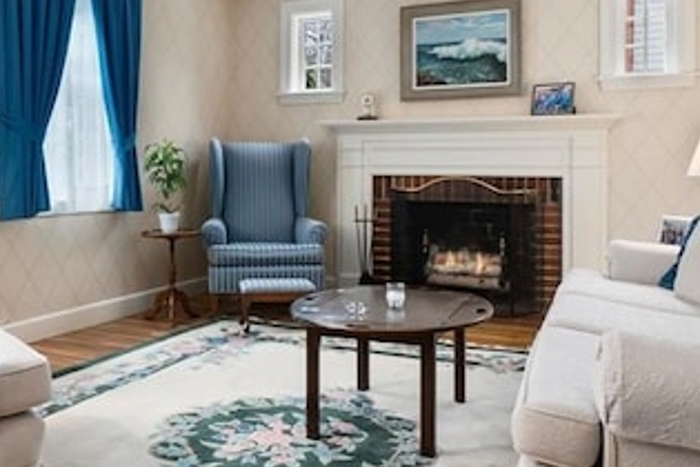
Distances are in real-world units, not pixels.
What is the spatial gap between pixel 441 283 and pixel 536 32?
1998mm

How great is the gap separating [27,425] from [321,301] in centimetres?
147

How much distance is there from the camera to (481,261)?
5.67 metres

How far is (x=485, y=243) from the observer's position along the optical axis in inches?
223

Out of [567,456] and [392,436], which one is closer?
[567,456]

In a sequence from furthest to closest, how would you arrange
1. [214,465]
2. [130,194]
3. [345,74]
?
[345,74] > [130,194] > [214,465]

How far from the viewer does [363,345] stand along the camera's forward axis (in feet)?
10.7

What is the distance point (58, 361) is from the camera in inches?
147

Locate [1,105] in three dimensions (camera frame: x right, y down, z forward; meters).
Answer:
(-1.95, -0.71, 3.80)

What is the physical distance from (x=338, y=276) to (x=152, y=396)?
292 centimetres

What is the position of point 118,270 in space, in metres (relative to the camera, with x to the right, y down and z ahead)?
(-1.61, 0.25, 4.90)

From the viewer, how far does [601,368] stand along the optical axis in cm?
167

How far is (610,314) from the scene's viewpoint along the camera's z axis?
9.70 ft

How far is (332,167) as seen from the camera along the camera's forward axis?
5.92m

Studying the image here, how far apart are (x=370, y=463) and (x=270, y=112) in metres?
4.00

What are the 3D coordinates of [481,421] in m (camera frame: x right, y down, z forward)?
(0.51, 0.74, 3.04)

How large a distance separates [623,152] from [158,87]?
11.0 feet

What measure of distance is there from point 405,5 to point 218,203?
213cm

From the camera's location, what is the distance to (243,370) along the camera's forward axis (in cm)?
365

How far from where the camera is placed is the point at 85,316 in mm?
4564

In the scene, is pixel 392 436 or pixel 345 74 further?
pixel 345 74

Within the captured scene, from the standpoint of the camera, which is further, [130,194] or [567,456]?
[130,194]

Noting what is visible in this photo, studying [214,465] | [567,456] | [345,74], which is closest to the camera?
[567,456]
